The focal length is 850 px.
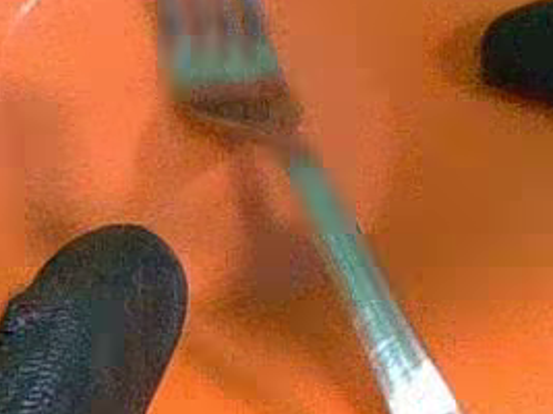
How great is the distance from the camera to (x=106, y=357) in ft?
0.245

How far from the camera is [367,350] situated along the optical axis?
0.148 m

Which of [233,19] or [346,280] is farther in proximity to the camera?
[233,19]

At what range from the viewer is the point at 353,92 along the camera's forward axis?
19.9cm

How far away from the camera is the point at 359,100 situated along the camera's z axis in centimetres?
19.7

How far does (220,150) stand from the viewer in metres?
0.183

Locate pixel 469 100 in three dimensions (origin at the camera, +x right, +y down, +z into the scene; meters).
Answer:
(0.043, -0.024, 0.190)

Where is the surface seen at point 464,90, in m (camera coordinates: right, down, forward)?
(0.043, -0.027, 0.192)

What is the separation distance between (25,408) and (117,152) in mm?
113

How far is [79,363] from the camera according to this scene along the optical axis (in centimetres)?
7.2

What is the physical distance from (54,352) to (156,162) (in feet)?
0.352

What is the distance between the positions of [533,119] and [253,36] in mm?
67

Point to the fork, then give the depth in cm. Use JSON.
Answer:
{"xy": [342, 265], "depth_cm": 15.9}

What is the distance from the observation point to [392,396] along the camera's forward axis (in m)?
0.133

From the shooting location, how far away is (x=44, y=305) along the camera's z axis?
0.254 feet
